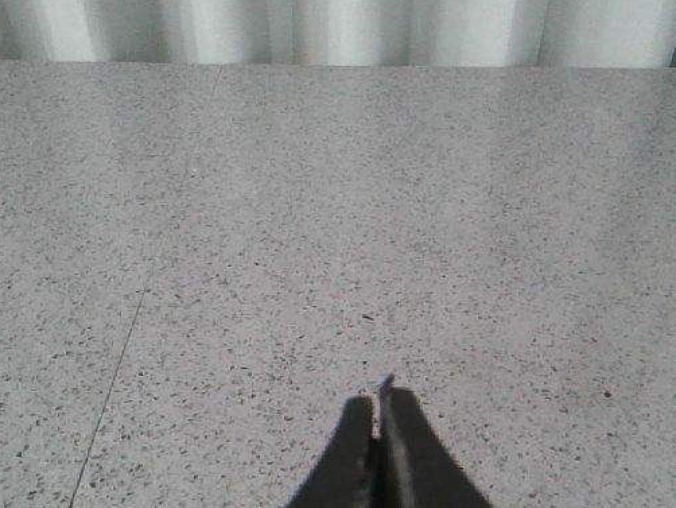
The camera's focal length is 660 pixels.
How much distance separates the camera from the spot at (x=391, y=387)? A rough figure will do.
Answer:
29 cm
How much more depth does the spot at (x=612, y=11) have than the spot at (x=20, y=367)? A rough figure will do.
Answer:
30 cm
In this image, which is closer: the spot at (x=334, y=182) or the spot at (x=268, y=89)?
Answer:
the spot at (x=334, y=182)
From this vantage point, how far off is the spot at (x=647, y=361)? A rough figure will do.
Answer:
33 cm
Estimate the distance from the camera to the spot at (x=171, y=46). A rough figure will do.
Answer:
66 cm
